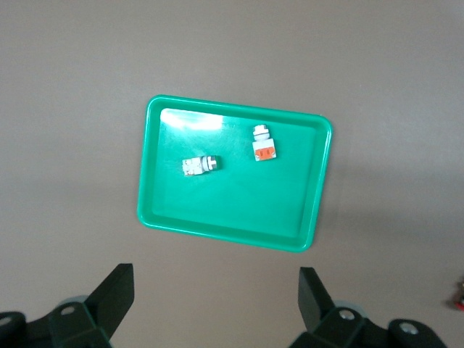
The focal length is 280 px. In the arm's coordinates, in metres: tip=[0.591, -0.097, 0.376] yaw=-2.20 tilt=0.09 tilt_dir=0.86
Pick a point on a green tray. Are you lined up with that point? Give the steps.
Green tray: pixel (262, 203)
Where the gripper would land: (246, 193)
Error right in the picture ~ 0.030 m
Error up in the picture ~ -0.020 m
Picture right, in the arm's axes = (cos(yaw), sin(yaw)) = (cos(-2.20), sin(-2.20)) = (-0.589, -0.808)
Picture up, in the arm's axes = (-sin(yaw), cos(yaw)) = (0.808, -0.589)
Move = error right * picture right + error up * picture up = 0.030 * (-0.589, -0.808) + (-0.020) * (0.808, -0.589) = (-0.034, -0.012) m
New position = tip + move = (0.591, -0.097) + (-0.034, -0.012) = (0.557, -0.109) m
Length of the move = sqrt((-0.034)**2 + (-0.012)**2) = 0.036 m
Lined up (within 0.02 m)? 0.036 >= 0.02, so no
